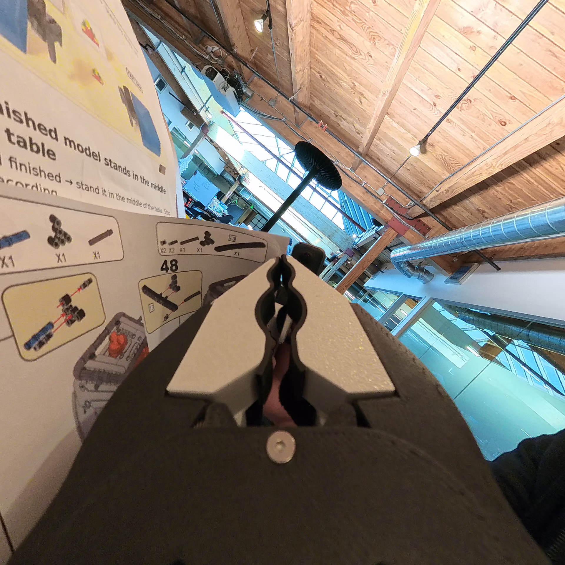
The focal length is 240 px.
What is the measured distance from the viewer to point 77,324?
7.5 centimetres

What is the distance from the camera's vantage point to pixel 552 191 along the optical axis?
7.521 feet

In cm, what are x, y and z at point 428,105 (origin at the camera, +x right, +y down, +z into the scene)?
(152.0, -184.2, 247.1)

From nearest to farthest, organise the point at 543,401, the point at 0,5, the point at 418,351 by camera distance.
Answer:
the point at 0,5 < the point at 543,401 < the point at 418,351

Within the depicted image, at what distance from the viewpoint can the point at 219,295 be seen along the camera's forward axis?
0.152m

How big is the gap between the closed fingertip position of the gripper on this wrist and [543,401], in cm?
285.1

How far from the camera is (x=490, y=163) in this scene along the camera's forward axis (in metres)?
2.182

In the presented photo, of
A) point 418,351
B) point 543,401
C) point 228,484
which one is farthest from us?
point 418,351

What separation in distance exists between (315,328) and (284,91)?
5191mm

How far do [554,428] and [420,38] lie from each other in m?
3.228

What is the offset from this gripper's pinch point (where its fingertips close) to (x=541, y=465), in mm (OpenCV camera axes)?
(325, 245, 147)

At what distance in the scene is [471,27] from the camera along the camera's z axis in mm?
1738

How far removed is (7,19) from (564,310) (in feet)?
10.495

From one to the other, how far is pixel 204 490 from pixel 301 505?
0.018 m

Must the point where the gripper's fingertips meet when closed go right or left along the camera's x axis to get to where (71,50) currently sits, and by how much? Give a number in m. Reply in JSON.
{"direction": "left", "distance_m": 0.079}

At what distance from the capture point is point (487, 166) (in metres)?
2.236

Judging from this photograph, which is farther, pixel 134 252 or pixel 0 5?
pixel 134 252

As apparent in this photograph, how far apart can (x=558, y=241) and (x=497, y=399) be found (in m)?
1.878

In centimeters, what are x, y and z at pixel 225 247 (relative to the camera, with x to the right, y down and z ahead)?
(-3.5, -2.1, 14.3)

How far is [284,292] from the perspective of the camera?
0.225 m

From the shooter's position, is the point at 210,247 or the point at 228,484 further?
the point at 210,247

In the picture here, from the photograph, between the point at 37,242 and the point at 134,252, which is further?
the point at 134,252

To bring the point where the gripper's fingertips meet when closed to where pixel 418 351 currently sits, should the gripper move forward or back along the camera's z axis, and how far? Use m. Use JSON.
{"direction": "forward", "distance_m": 3.330}

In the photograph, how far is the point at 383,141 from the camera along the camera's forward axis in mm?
3392

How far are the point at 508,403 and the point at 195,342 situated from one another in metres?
2.919

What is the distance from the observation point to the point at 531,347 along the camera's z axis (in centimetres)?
255.4

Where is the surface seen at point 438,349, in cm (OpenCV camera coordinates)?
(207.9, 89.2, 315.7)
